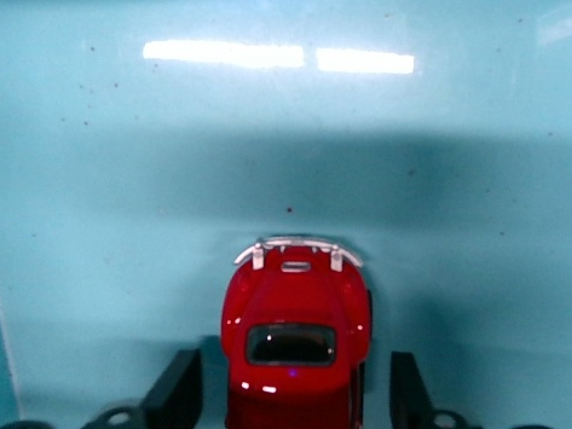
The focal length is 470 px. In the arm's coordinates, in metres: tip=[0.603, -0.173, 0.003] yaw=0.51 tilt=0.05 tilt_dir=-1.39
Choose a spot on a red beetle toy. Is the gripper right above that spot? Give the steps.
Red beetle toy: at (295, 378)
Spot straight below the gripper: (298, 375)
Gap right in the image ≈ 0.002 m
Gap up in the image ≈ 0.020 m
Image right, in the arm's axes = (cos(yaw), sin(yaw)) = (cos(0.51), sin(0.51)) = (0.873, 0.488)
Image up, in the arm's axes = (-sin(yaw), cos(yaw)) = (-0.488, 0.873)
Move = gap right × image right + gap up × image up = 0.002 × (0.873, 0.488) + 0.020 × (-0.488, 0.873) = (-0.008, 0.018) m
Target = tip + move = (0.603, -0.173) + (-0.008, 0.018) = (0.595, -0.155) m
Distance to move = √((-0.008)² + 0.018²) = 0.01970 m
Lined up (within 0.02 m)? 0.01970 < 0.02, so yes
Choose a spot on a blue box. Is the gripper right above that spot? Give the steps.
Blue box: at (484, 154)
Spot straight below the gripper: (298, 375)
Gap right in the image ≈ 0.061 m
Gap up in the image ≈ 0.076 m
Image right, in the arm's axes = (cos(yaw), sin(yaw)) = (cos(0.51), sin(0.51)) = (0.873, 0.488)
Image up, in the arm's axes = (-sin(yaw), cos(yaw)) = (-0.488, 0.873)
Move = gap right × image right + gap up × image up = 0.061 × (0.873, 0.488) + 0.076 × (-0.488, 0.873) = (0.016, 0.096) m
Target = tip + move = (0.603, -0.173) + (0.016, 0.096) = (0.619, -0.077) m
Distance to move = √(0.016² + 0.096²) = 0.097 m
Lined up (within 0.02 m)? 0.097 ≥ 0.02, so no
